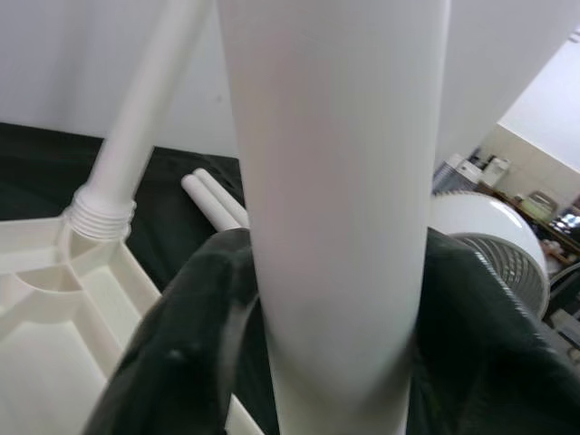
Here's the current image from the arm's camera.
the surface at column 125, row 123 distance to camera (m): 0.258
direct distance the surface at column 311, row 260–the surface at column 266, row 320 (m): 0.021
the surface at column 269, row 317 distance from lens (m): 0.073
